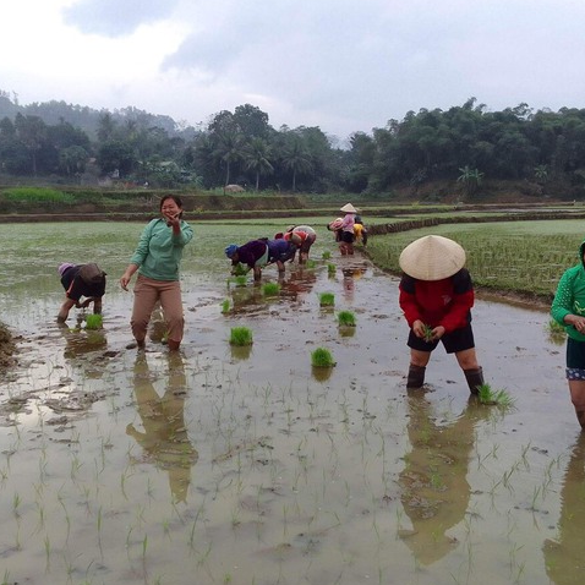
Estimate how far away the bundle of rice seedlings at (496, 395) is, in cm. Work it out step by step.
Edge pixels: (478, 391), (511, 402)
Physical size ~ 25.8 cm
Size in pixels = sqrt((511 - 478)**2 + (402 - 391)**2) = 35 px
Focal length ~ 640 px
Depth = focal length * physical size / size in pixels = 640 * 25.8 / 35 = 471.8 cm
